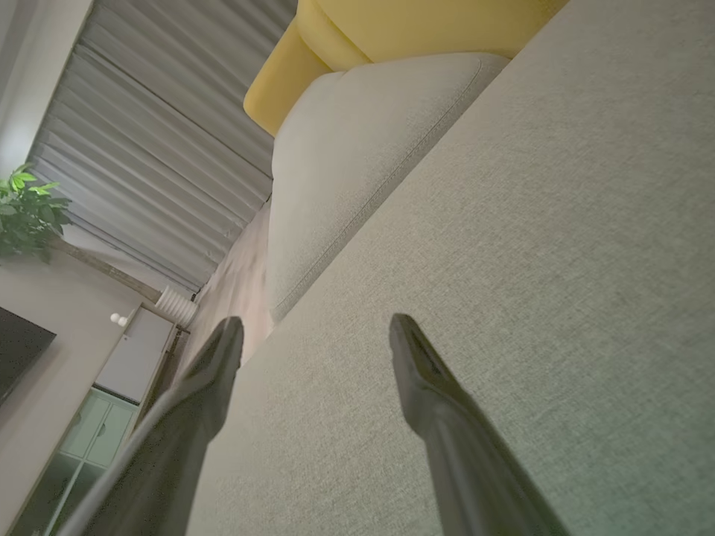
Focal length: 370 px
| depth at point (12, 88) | 286.7 centimetres |
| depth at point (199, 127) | 338.3 centimetres |
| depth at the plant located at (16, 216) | 258.4 centimetres |
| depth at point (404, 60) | 81.3 centimetres |
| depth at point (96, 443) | 183.5 centimetres |
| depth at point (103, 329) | 278.3 centimetres |
